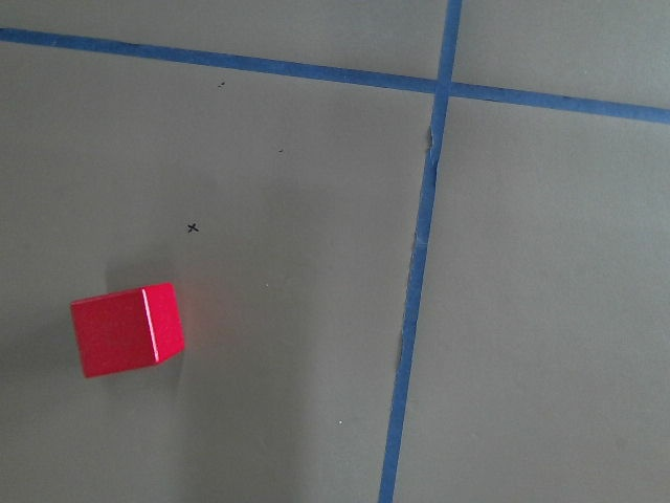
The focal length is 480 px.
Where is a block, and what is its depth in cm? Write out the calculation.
Position in the image: (129, 329)
Edges: (121, 292), (136, 367)
Span in the image = √((136 − 121)² + (367 − 292)²) = 76 px
Physical span ≈ 4.8 cm
Distance = focal length × physical span ÷ span in the image = 480 × 4.8 ÷ 76 = 30.3 cm
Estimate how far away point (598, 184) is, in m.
0.343
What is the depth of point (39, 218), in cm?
35.7
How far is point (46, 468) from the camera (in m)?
0.357
